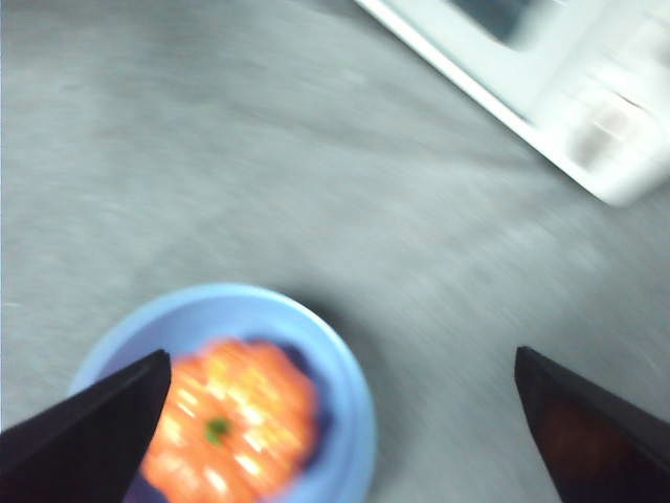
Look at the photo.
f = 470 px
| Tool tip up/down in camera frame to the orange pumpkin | down |
